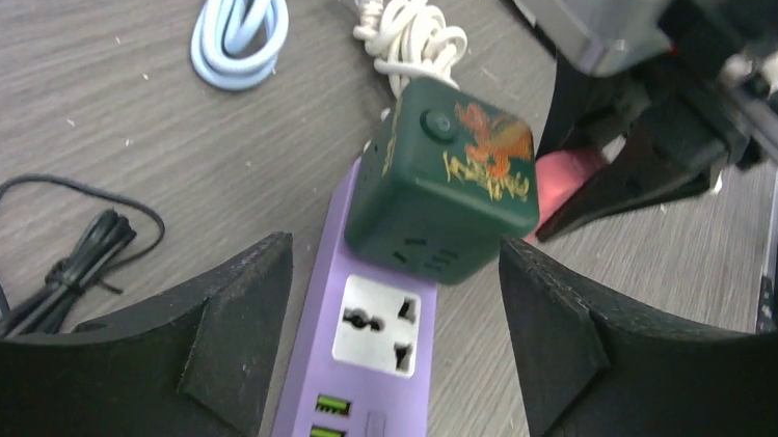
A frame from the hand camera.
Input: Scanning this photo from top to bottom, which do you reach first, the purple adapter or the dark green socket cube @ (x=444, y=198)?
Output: The dark green socket cube.
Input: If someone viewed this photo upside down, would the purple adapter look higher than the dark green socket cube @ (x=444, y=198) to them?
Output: Yes.
